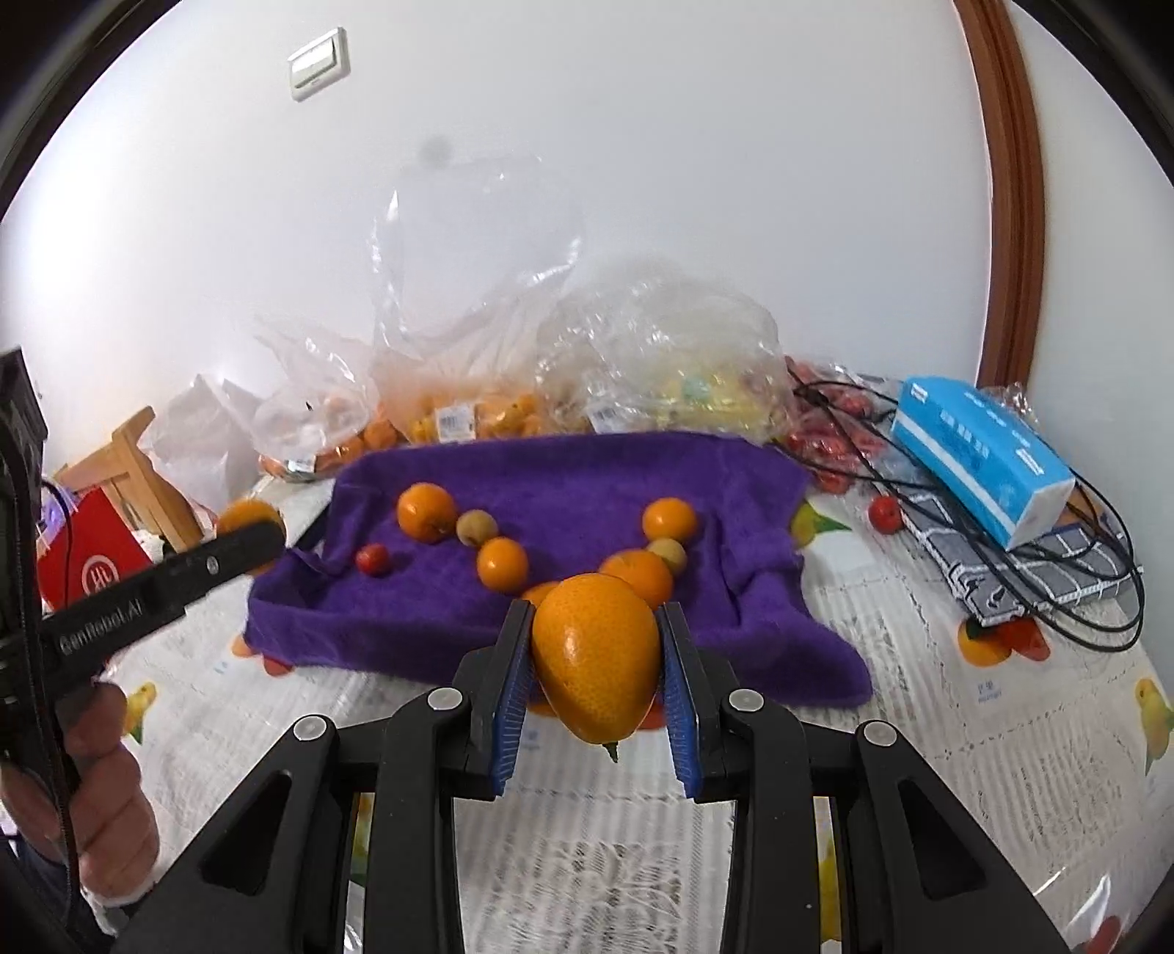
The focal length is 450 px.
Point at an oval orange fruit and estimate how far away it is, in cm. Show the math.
Position in the image: (593, 634)
Edges: (537, 609), (652, 701)
Size in the image = sqrt((652 - 537)^2 + (701 - 609)^2) = 147 px
True size: about 3.5 cm
Depth = focal length * true size / size in the image = 450 * 3.5 / 147 = 10.7 cm
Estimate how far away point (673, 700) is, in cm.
8.6
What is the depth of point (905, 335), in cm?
42.0
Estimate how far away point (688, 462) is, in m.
0.35
